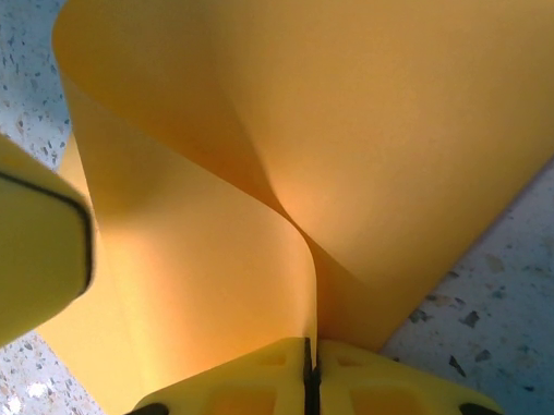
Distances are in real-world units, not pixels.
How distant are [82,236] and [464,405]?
0.061 meters

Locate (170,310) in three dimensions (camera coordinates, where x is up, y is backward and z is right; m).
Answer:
(-0.026, -0.111, -0.027)

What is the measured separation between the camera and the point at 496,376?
2.94 inches

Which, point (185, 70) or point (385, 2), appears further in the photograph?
point (185, 70)

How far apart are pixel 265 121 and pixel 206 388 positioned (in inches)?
1.96

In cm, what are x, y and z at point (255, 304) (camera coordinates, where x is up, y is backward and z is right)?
(-2.2, -9.7, -0.5)

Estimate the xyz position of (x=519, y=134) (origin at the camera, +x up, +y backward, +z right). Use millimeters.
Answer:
(12, -64, 38)

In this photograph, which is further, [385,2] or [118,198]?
[118,198]

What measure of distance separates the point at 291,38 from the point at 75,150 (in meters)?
0.073

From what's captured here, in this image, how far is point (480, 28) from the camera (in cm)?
6.4

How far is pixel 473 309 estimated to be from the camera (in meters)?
0.074

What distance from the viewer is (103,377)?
13.7 centimetres

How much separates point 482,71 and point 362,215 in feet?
0.105

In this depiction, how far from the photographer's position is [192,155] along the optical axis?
0.320 feet

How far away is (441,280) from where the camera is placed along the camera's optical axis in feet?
0.251

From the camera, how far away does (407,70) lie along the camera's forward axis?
7.1 centimetres

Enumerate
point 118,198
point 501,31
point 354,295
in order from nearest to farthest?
point 501,31
point 354,295
point 118,198

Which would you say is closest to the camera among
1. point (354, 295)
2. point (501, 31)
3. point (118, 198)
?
point (501, 31)

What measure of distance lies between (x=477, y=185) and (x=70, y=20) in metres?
0.105

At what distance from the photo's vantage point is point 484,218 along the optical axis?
7.0 centimetres

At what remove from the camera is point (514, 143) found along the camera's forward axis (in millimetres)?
65

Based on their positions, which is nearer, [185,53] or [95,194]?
[185,53]

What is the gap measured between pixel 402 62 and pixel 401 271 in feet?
0.124
